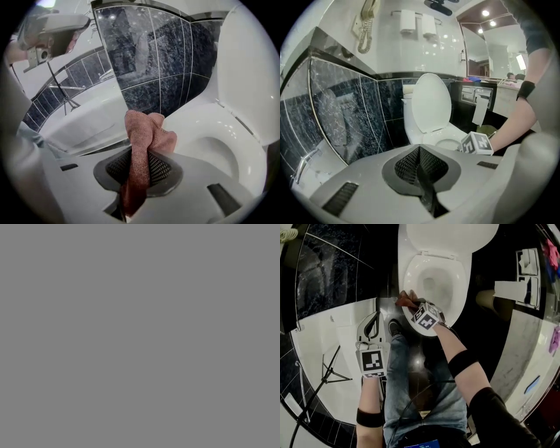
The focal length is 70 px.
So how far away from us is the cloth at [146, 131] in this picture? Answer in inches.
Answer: 4.0
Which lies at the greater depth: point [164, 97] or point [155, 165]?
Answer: point [164, 97]
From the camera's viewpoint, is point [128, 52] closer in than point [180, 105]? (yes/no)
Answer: Yes.
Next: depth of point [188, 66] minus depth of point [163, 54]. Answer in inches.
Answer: 3.9
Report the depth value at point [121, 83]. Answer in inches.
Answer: 11.3
